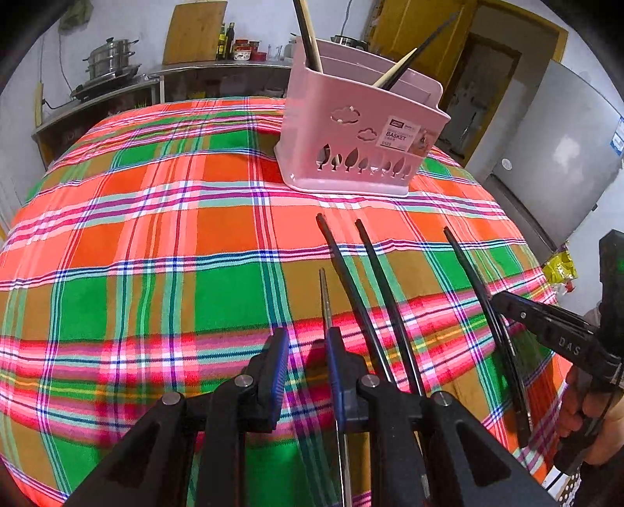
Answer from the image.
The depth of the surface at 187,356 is 110 mm.
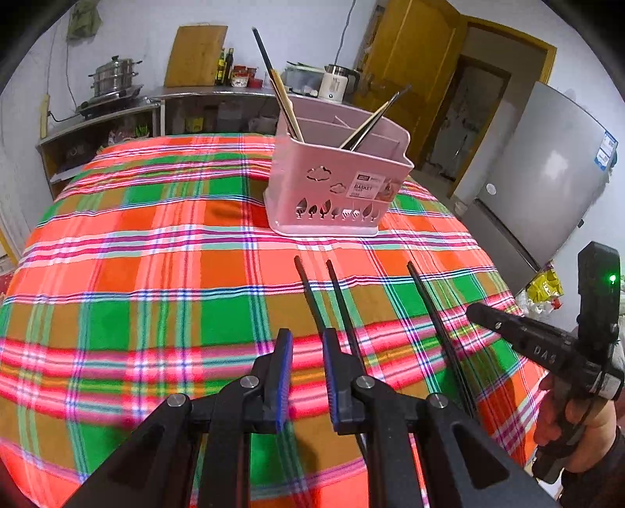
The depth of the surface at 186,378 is 145 mm.
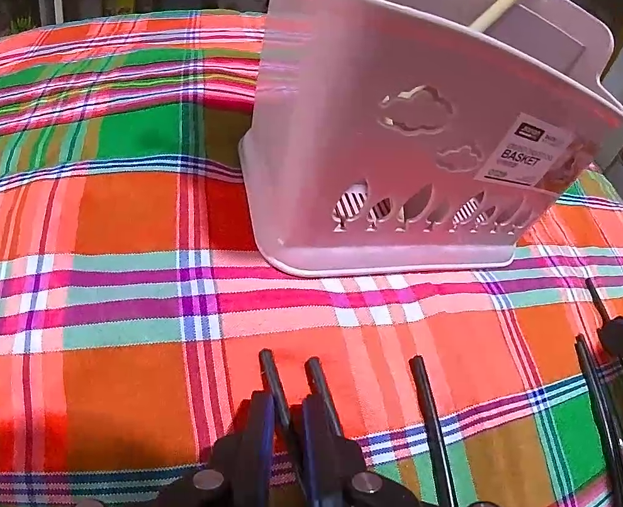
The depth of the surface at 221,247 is 156 mm.
